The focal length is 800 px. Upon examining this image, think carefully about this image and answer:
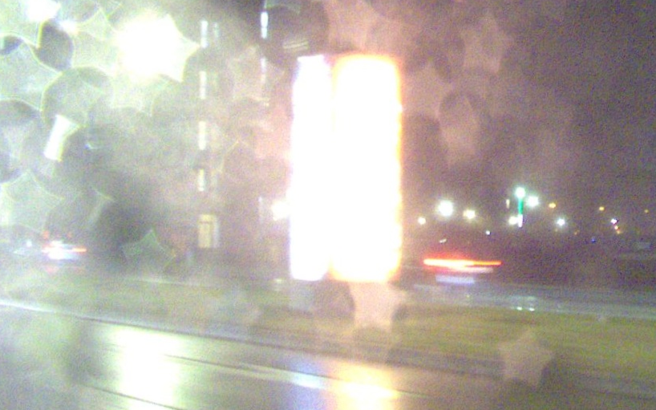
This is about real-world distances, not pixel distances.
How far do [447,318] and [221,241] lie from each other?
59.0 m

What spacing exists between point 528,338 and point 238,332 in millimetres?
3932

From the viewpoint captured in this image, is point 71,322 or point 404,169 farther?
point 71,322

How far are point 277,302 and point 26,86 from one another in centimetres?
6353

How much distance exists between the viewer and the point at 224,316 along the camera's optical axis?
12480 mm

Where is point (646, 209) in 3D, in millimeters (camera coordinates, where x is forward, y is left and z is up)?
(22185, -9167, -105)

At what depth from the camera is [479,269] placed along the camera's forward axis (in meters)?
18.4

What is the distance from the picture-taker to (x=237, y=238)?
7141 cm

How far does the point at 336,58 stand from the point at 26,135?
2503 inches

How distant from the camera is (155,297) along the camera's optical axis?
16.7 meters

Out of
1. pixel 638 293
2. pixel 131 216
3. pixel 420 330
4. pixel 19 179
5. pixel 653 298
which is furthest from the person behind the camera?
pixel 19 179

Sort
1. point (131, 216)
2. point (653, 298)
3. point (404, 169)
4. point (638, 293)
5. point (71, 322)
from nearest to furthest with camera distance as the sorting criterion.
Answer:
point (404, 169) < point (71, 322) < point (653, 298) < point (638, 293) < point (131, 216)

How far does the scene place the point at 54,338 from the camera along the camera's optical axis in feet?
39.2

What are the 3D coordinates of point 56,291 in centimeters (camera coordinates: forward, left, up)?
(1803, 579, -183)

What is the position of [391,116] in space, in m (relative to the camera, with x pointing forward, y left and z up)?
(12.27, -1.00, 1.31)

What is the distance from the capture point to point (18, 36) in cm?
7292

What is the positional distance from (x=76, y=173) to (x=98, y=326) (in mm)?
53222

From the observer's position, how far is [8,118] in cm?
7364

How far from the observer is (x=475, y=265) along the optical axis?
1842 centimetres

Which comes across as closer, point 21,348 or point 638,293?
point 21,348

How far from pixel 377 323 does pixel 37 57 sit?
211 ft

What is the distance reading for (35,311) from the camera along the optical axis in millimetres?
15358

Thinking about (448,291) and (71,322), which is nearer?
(71,322)
